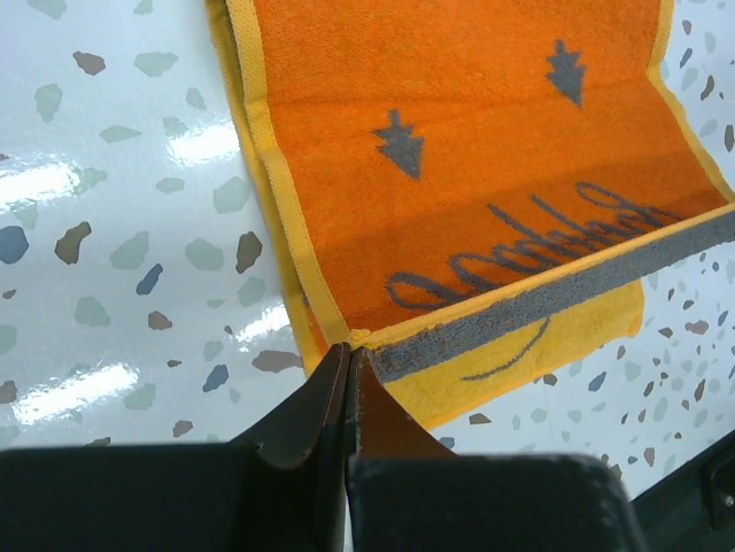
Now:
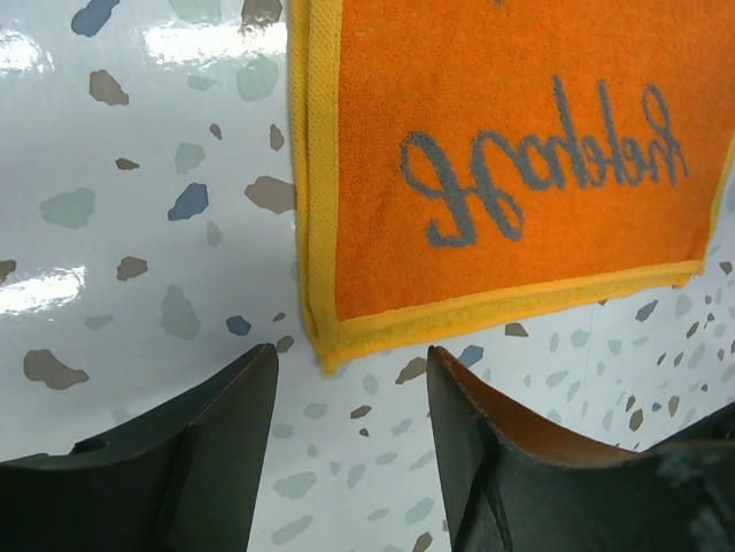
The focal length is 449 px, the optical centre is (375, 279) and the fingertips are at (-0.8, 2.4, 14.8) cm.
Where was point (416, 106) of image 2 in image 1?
[384, 258]
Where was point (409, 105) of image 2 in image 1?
[378, 260]
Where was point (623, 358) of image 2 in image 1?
[585, 424]
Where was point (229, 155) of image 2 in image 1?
[238, 342]
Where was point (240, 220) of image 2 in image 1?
[251, 382]
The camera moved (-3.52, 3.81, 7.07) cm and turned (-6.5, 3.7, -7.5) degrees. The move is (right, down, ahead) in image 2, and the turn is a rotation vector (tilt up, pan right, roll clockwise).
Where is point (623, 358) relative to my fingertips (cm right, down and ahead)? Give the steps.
In image 1: (585, 424)
Lens distortion: small
With the camera's turn undone = (585, 424) rotated by (6.5, -3.7, 7.5) degrees = (529, 389)
Shift in x = 529 - 623 = -94 px
Pixels from centre = 529 - 375 = 154 px
Depth = (focal length · move right - pixels from centre · move ahead) / shift = (449 · (-3.52) - 154 · 7.07) / (-94) = (-1580.48 - 1088.78) / (-94) = -2669.26 / (-94) = 28.4 cm
Right of the camera ≈ 15.9 cm
Down from the camera ≈ 5.0 cm
Offset = (right, down, depth) - fingertips = (15.9, 5.0, 28.4) - (-0.8, 2.4, 14.8) = (16.7, 2.6, 13.6) cm
If I closed now, would that point be between the fingertips? no
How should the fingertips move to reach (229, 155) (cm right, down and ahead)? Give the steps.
In image 1: (238, 342)
Lens distortion: small
With the camera's turn undone = (238, 342) rotated by (6.5, -3.7, 7.5) degrees = (203, 271)
Shift in y = 271 - 155 = 116 px
Pixels from centre = 271 - 279 = -8 px
Depth = (focal length · move down - pixels from centre · move ahead) / shift = (449 · 3.81 - (-8) · 7.07) / 116 = (1710.69 - (-56.56)) / 116 = 1767.25 / 116 = 15.2 cm
Right of the camera = (x - centre x) · depth / focal length = (229 - 375) · 15.2 / 449 = -4.9 cm
Down from the camera = (y - centre y) · depth / focal length = (155 - 279) · 15.2 / 449 = -4.2 cm
Offset = (right, down, depth) - fingertips = (-4.9, -4.2, 15.2) - (-0.8, 2.4, 14.8) = (-4.1, -6.6, 0.4) cm
If I closed now, would that point be between the fingertips? no
